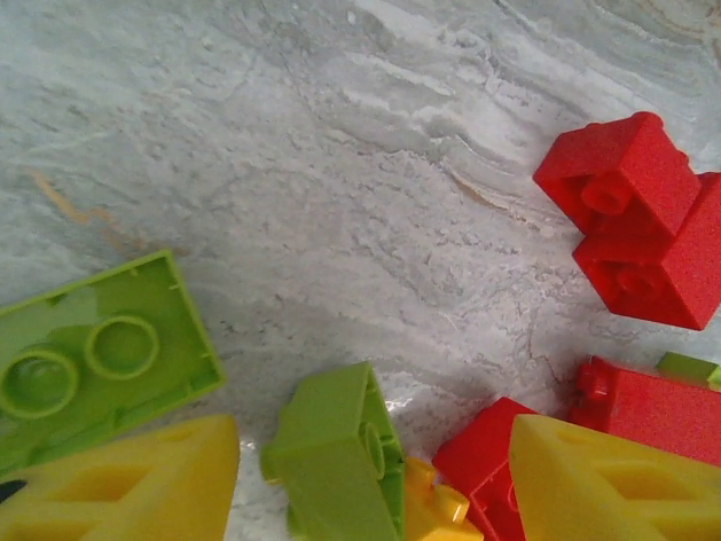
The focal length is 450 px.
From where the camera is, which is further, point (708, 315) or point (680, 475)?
point (708, 315)

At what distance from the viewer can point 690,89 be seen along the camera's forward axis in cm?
17.0

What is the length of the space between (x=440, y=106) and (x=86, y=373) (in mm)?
111

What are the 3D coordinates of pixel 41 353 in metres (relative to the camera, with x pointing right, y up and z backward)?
(-0.061, -0.016, -0.086)

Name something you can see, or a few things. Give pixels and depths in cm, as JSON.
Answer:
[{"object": "green brick", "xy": [334, 454], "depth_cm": 8.9}]

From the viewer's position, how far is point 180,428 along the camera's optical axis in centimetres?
8.4

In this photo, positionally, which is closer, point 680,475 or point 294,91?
point 680,475

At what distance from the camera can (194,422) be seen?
0.087m

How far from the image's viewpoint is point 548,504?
74mm

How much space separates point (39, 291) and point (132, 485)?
5.0 centimetres

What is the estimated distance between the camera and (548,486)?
0.074 m

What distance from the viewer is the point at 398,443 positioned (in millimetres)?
118

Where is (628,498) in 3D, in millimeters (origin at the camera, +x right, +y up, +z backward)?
(43, -36, -70)

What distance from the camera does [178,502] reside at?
6.7 cm

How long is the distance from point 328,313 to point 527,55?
10.1 centimetres

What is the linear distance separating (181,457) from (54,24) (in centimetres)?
9.0

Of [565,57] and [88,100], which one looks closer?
[88,100]

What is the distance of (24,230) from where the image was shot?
0.307 feet
